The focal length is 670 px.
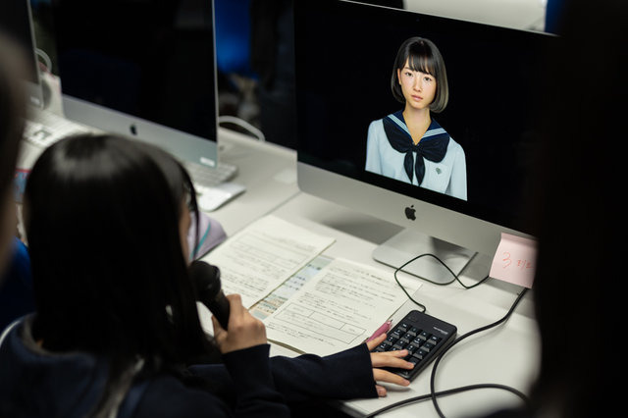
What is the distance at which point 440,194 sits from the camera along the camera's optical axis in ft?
4.43

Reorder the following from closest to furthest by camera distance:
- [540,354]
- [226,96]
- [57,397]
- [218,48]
[540,354] → [57,397] → [218,48] → [226,96]

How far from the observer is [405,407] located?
1100 millimetres

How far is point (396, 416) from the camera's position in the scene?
108 centimetres

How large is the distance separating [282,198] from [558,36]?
1.22m

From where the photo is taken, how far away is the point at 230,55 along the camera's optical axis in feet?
9.77

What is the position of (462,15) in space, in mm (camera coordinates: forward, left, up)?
(1609, -355, 463)

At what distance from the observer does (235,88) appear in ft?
11.0

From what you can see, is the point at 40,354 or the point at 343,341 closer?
the point at 40,354

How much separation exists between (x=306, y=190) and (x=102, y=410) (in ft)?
2.78

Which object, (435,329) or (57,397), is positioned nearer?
(57,397)

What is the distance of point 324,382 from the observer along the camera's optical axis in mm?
1130

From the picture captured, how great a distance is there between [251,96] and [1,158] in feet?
8.81

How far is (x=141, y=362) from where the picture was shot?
883 millimetres

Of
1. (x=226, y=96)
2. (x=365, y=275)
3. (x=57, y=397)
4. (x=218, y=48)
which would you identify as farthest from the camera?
(x=226, y=96)

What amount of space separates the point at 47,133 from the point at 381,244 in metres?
1.16

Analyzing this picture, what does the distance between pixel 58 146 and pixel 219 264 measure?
2.07ft

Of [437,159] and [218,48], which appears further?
[218,48]

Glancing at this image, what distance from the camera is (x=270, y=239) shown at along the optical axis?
154 cm

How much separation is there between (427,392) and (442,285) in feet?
1.04

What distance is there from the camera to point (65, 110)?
79.1 inches

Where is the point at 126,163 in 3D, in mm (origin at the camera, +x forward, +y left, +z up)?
(834, 233, 57)

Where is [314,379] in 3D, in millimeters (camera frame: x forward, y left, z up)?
(1135, -1, -287)
